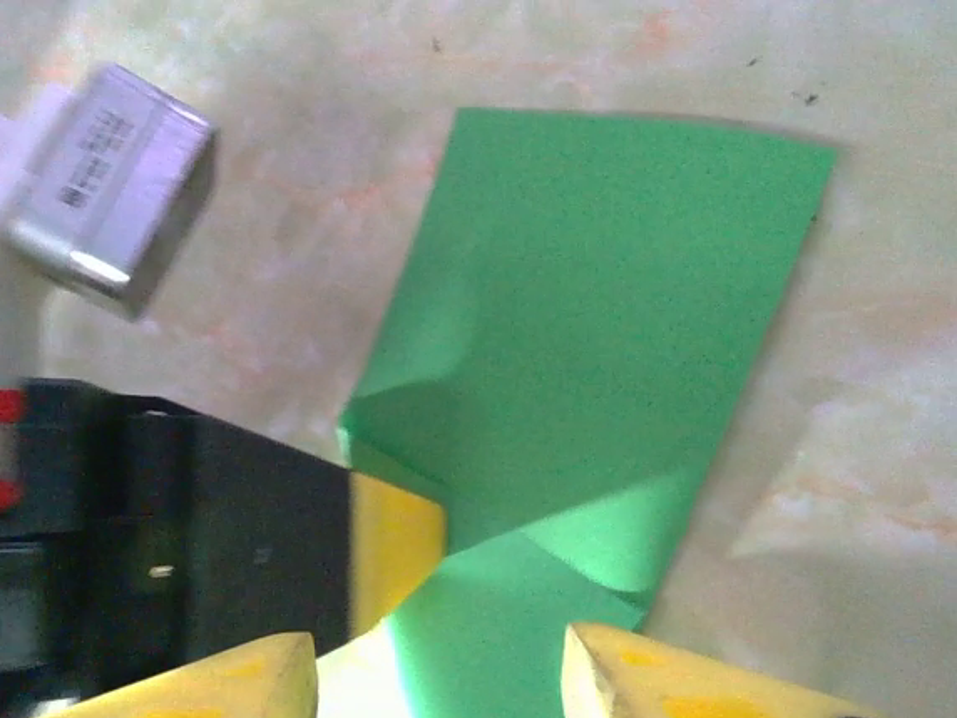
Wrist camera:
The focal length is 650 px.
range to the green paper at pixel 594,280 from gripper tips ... 104 millimetres
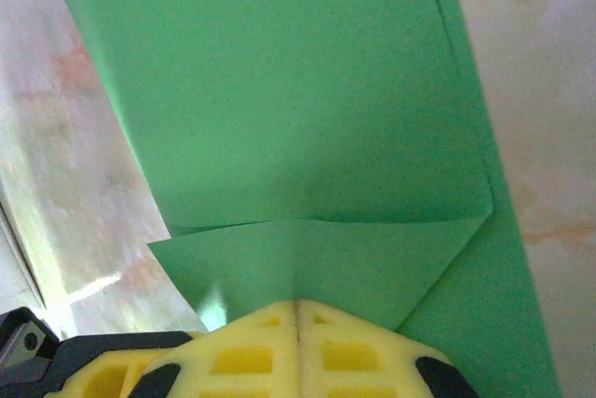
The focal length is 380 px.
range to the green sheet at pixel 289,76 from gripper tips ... 58 millimetres
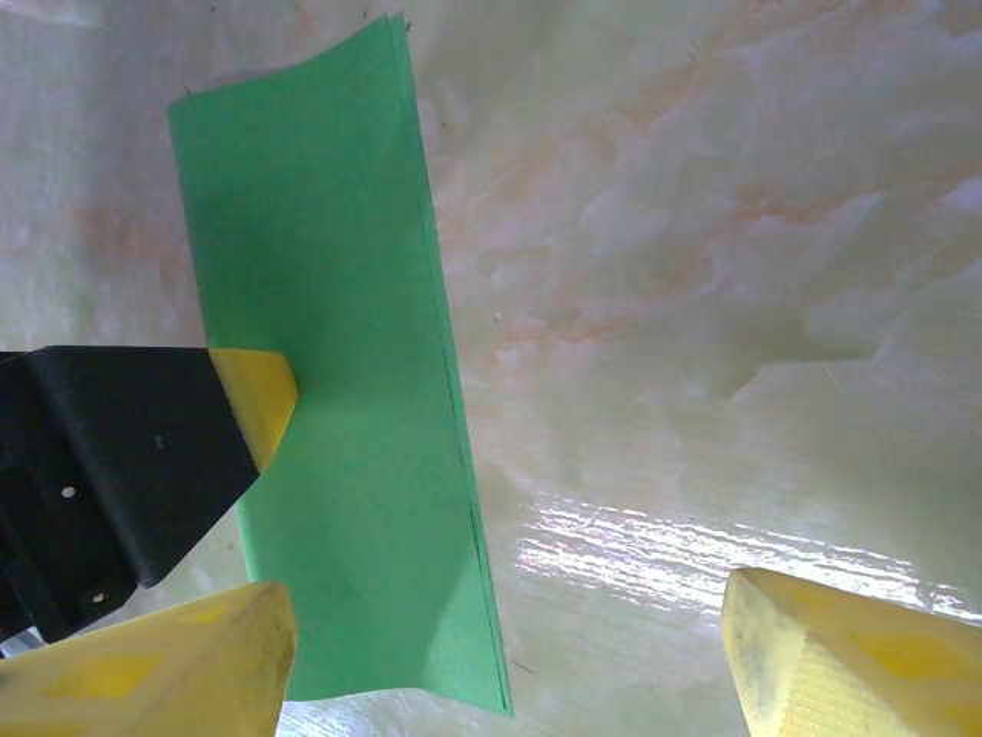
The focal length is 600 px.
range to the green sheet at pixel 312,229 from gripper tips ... 138 millimetres
